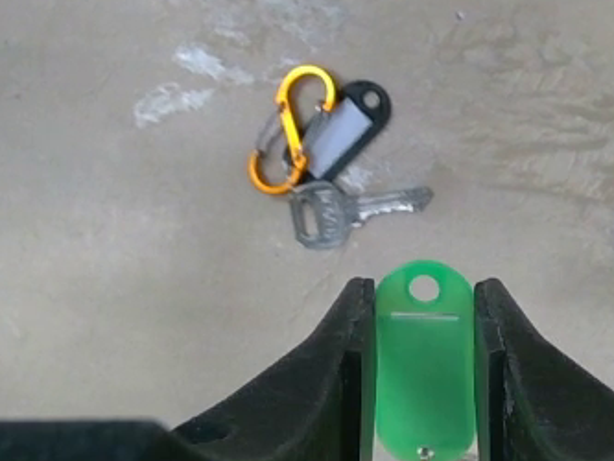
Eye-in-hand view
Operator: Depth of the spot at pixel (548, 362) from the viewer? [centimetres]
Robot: 9.5 centimetres from the camera.
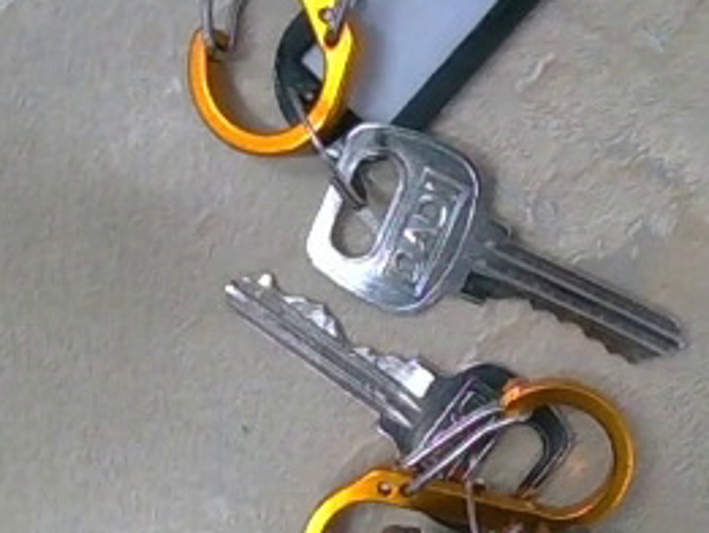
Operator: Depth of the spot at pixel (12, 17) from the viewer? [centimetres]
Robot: 15.8 centimetres from the camera.
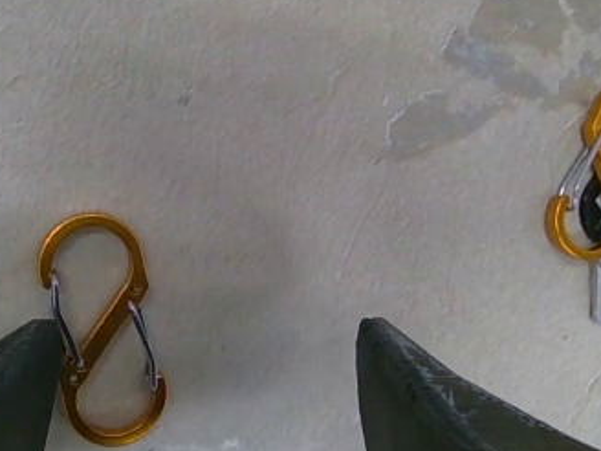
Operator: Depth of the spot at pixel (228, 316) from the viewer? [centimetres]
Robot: 16.5 centimetres from the camera.
